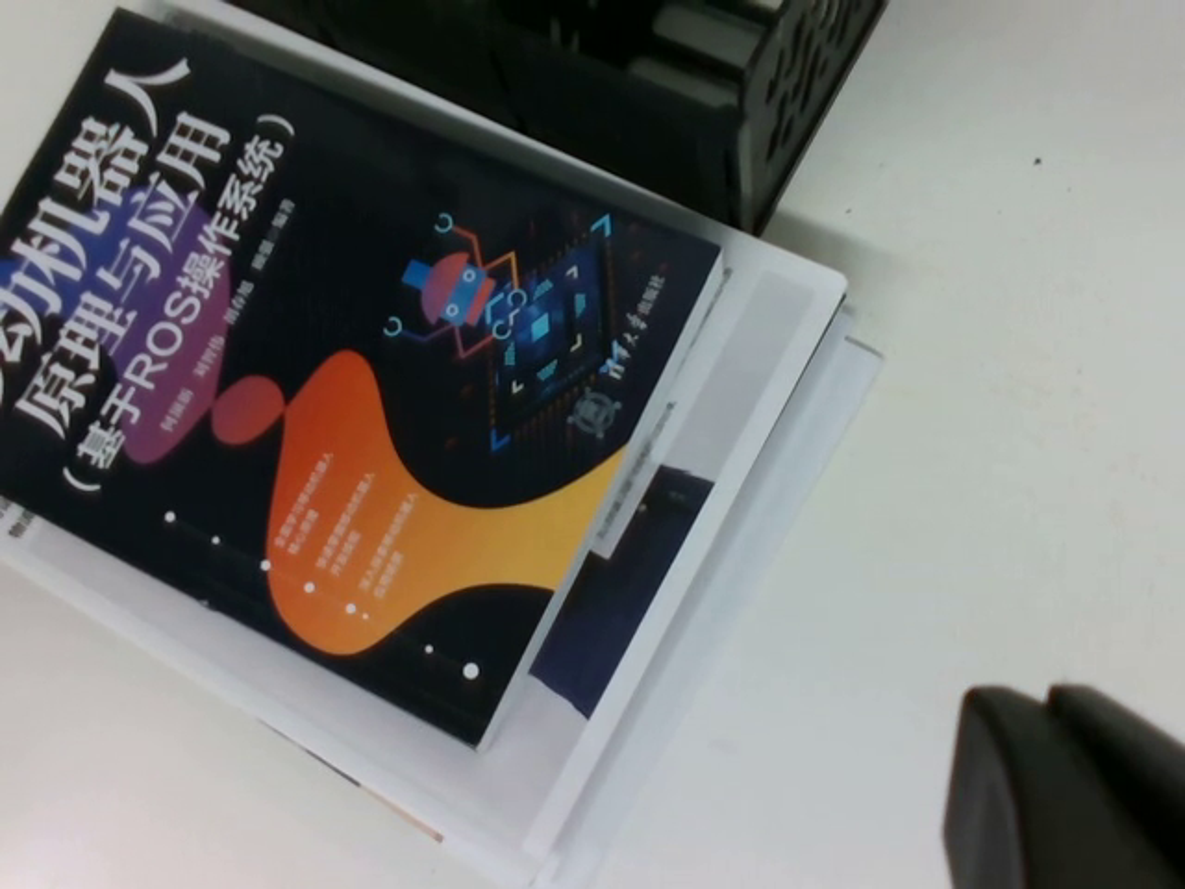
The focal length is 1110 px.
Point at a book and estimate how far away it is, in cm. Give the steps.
Pixel: (339, 371)
Opposite edges: (196, 599), (434, 136)
Size in pixels = √((434 - 196)² + (599 - 136)²) = 521 px
Physical size ≈ 17.7 cm
Distance = focal length × physical size / size in pixels = 1110 × 17.7 / 521 = 37.7 cm
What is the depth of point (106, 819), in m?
0.393
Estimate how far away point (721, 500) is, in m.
0.360
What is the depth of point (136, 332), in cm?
38.8
